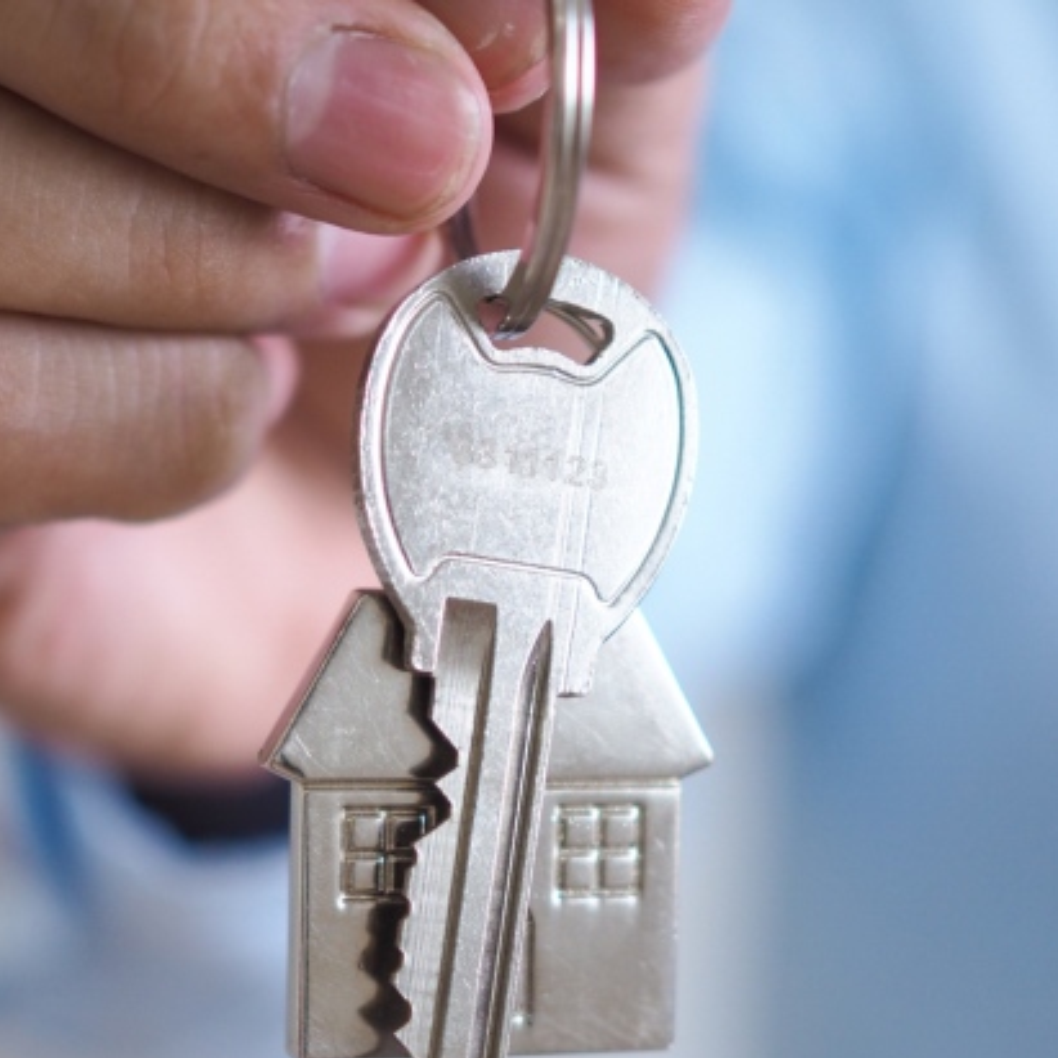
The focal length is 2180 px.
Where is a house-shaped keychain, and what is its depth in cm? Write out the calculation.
Location: (572, 871)
Edge pixels: (294, 830), (675, 861)
Size in pixels = √((675 - 294)² + (861 - 830)²) = 382 px
Actual size ≈ 2.4 cm
Depth = focal length · actual size / size in pixels = 2180 · 2.4 / 382 = 13.7 cm
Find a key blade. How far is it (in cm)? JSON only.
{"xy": [474, 873], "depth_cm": 13.1}
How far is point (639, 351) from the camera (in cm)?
13.2
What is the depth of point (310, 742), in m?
0.129
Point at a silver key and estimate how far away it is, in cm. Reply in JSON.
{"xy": [505, 608], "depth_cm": 13.0}
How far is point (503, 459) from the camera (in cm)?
13.0
